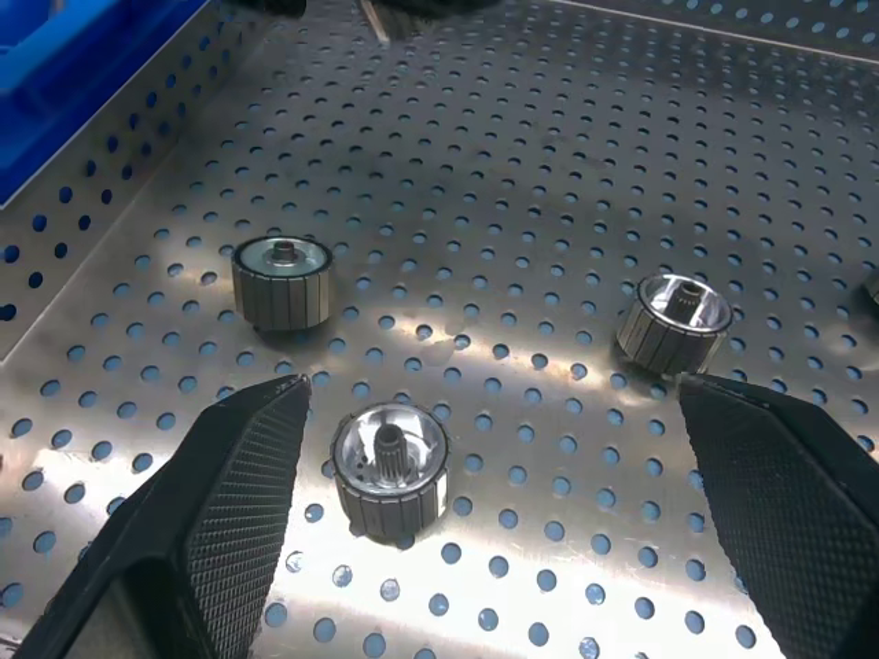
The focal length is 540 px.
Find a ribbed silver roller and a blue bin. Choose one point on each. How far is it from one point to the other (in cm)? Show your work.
Ribbed silver roller: at (282, 273), depth: about 21.6 cm
Blue bin: at (69, 58), depth: about 23.5 cm
Offset in the image plane: about 13.9 cm
Depth offset = 23.5 - 21.6 = 1.9 cm
Total distance = sqrt(offset in the image plane^2 + depth offset^2) = sqrt(13.9^2 + 1.9^2) = 14.0 cm
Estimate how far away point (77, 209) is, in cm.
23.0
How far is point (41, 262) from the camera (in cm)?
21.8
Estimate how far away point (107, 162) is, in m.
0.243
